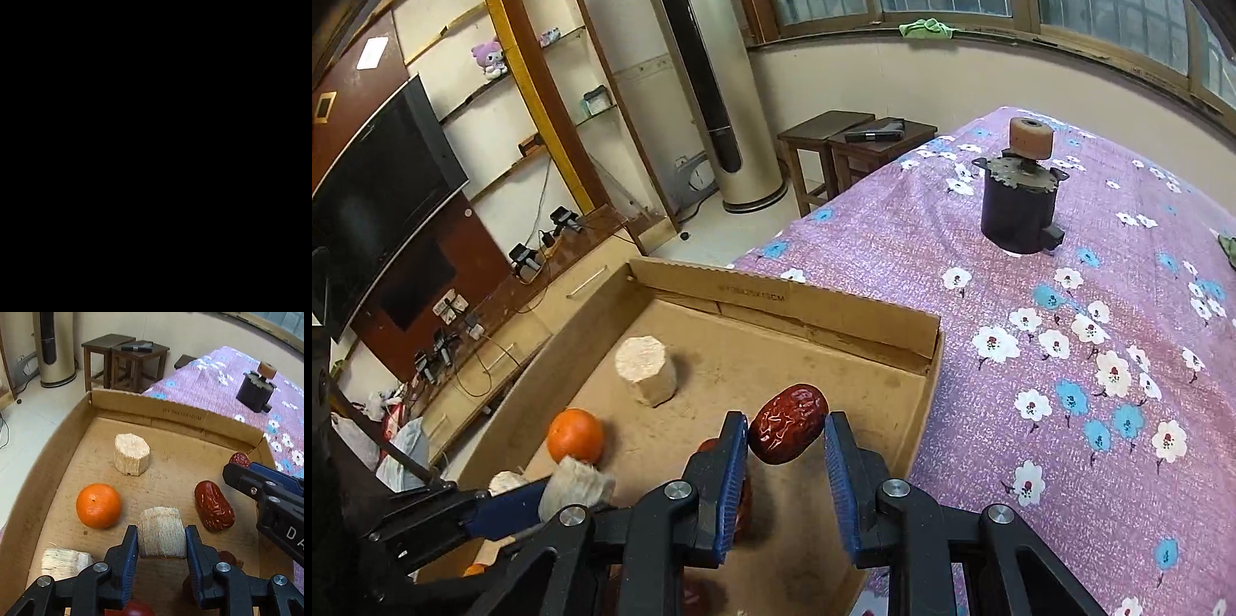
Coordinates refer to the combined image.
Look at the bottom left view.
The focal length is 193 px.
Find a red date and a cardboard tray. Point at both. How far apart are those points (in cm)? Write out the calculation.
Red date: at (213, 505), depth ≈ 14.5 cm
Cardboard tray: at (171, 414), depth ≈ 19.4 cm
Offset in the image plane ≈ 9.5 cm
Depth offset = 19.4 − 14.5 = 4.9 cm
Straight-line distance = √(offset in the image plane² + depth offset²) = √(9.5² + 4.9²) = 10.7 cm
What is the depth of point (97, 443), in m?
0.185
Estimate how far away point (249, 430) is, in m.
0.193
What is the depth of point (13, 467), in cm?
95.8
